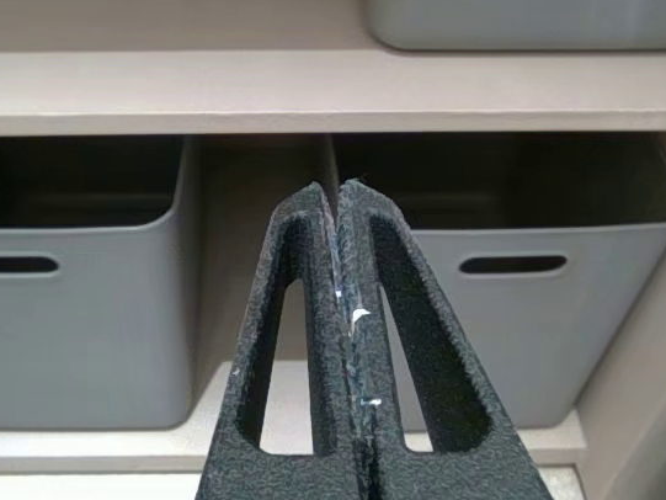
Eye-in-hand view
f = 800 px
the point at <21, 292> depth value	23.5 inches
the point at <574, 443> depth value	32.6 inches
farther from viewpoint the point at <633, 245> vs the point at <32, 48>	The point at <633, 245>
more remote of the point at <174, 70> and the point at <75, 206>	The point at <75, 206>
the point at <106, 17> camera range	21.0 inches
